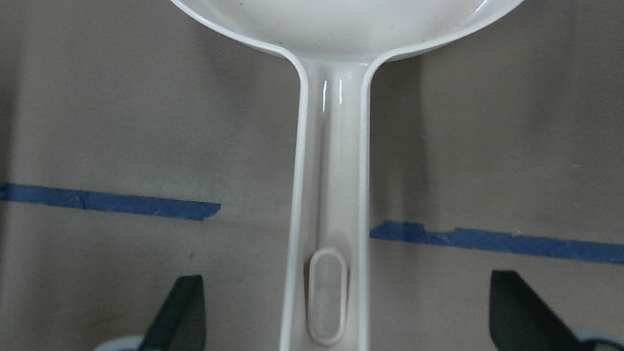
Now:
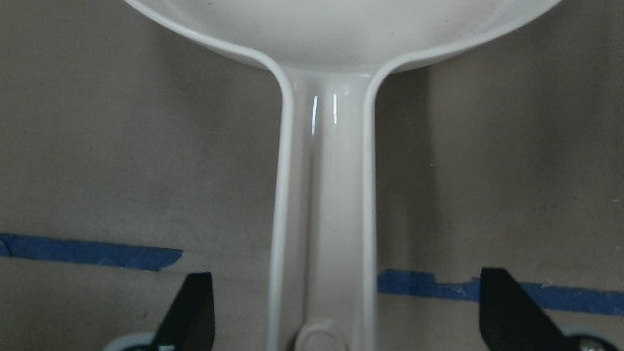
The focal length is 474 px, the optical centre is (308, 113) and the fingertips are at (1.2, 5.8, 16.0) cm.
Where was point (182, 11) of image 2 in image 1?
[218, 11]
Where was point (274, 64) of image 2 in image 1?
[293, 57]
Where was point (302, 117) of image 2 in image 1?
[315, 99]
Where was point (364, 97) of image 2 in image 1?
[362, 82]
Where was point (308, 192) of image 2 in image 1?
[320, 154]
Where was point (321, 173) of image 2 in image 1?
[330, 141]
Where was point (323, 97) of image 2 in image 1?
[332, 82]
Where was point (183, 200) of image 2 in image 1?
[220, 164]
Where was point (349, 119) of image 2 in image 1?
[351, 100]
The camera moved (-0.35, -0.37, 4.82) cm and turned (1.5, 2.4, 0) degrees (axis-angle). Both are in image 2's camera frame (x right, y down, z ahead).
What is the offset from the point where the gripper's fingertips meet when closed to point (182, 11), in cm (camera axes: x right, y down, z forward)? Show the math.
Match in image 1: (218, 11)
Lens distortion: small
Corrected for the turn = (218, 11) rotated by (-1.5, -2.4, 0) degrees = (198, 23)
Shift in x = 198 − 182 = 16 px
Pixels from centre = 198 − 308 = -110 px
Depth = (focal length × move right − pixels from centre × move ahead) / shift = (474 × (-0.35) − (-110) × 4.82) / 16 = (-165.9 − (-530.2)) / 16 = 364.3 / 16 = 22.8 cm
Right of the camera = (x − centre x) × depth / focal length = (182 − 308) × 22.8 / 474 = -6.1 cm
Down from the camera = (y − centre y) × depth / focal length = (11 − 113) × 22.8 / 474 = -4.9 cm
Offset = (right, down, depth) − fingertips = (-6.1, -4.9, 22.8) − (1.2, 5.8, 16.0) = (-7.3, -10.7, 6.8) cm
Between the fingers? no
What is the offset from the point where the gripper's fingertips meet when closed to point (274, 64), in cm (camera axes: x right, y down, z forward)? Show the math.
Match in image 1: (293, 57)
Lens distortion: small
Corrected for the turn = (293, 57) rotated by (-1.5, -2.4, 0) degrees = (273, 69)
Shift in y = 69 − 64 = 5 px, too small to triangulate
Depth by eye ≈ 15.1 cm
Right of the camera = (x − centre x) × depth / focal length = (274 − 308) × 15.1 / 474 = -1.1 cm
Down from the camera = (y − centre y) × depth / focal length = (64 − 113) × 15.1 / 474 = -1.6 cm
Offset = (right, down, depth) − fingertips = (-1.1, -1.6, 15.1) − (1.2, 5.8, 16.0) = (-2.3, -7.4, -0.9) cm
Between the fingers? no
